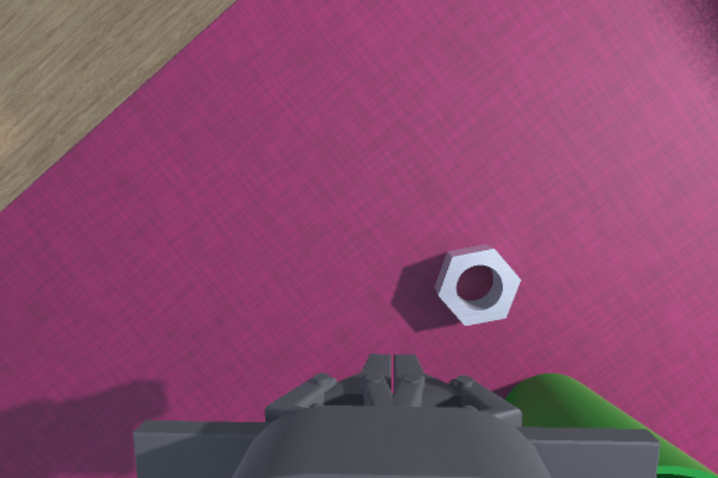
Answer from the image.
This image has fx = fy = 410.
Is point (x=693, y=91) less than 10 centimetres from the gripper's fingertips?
no
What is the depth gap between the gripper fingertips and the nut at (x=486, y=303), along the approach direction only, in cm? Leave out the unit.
8.6
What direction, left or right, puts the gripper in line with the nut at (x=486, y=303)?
right
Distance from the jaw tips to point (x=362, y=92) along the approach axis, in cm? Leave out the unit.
10.0
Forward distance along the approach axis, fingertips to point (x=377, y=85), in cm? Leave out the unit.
10.0
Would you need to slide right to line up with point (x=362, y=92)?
no
